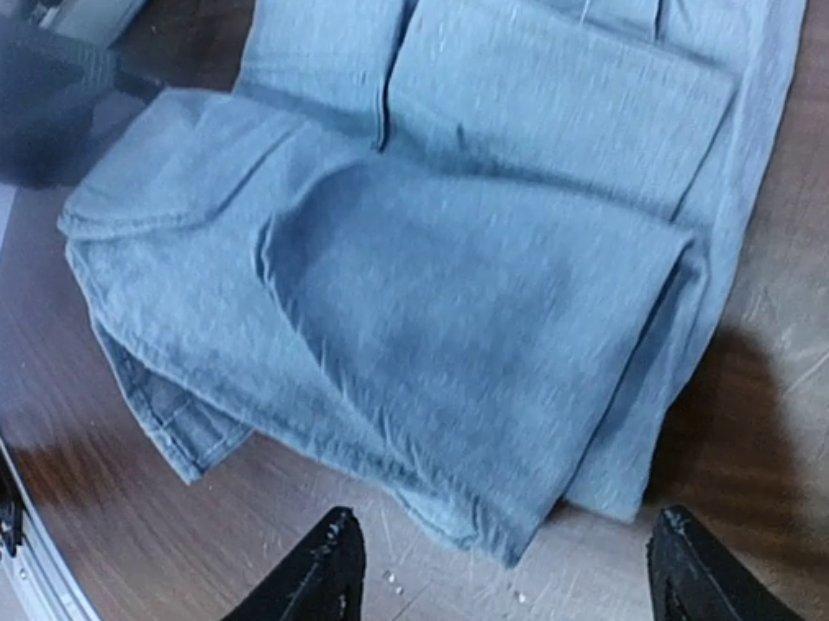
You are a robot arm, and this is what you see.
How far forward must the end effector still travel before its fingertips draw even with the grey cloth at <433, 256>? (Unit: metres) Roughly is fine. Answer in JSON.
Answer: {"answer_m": 0.06}
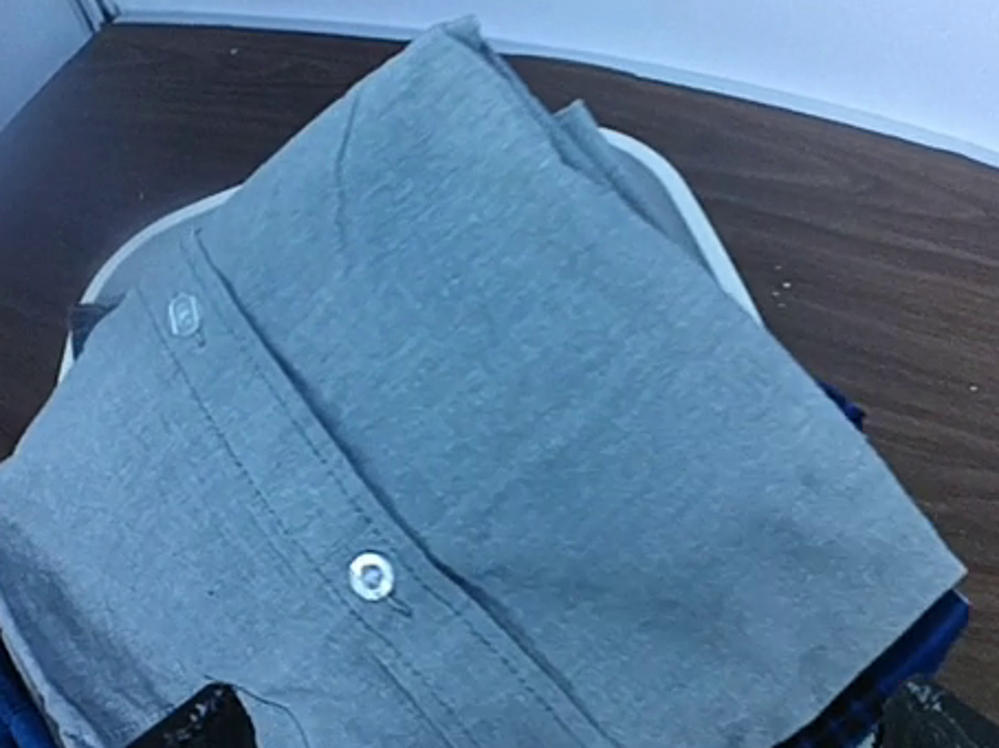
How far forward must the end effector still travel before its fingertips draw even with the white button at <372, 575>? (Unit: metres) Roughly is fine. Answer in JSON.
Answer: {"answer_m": 0.07}
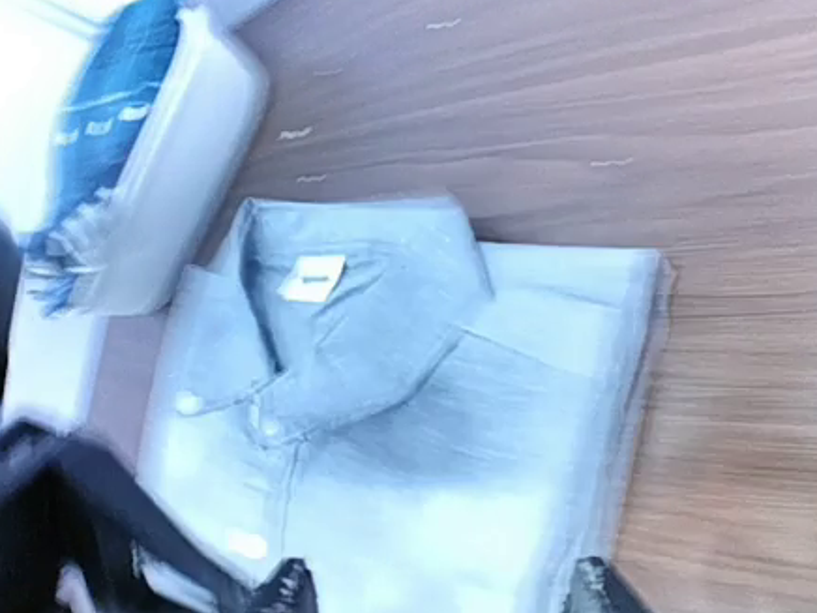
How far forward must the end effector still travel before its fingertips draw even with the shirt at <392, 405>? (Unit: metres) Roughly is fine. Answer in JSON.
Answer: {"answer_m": 0.15}
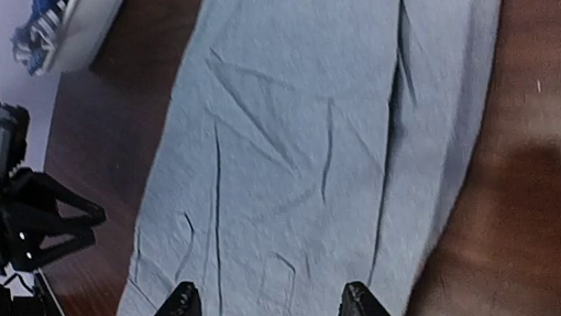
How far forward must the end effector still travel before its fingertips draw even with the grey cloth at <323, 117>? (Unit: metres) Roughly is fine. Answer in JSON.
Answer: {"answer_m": 0.12}
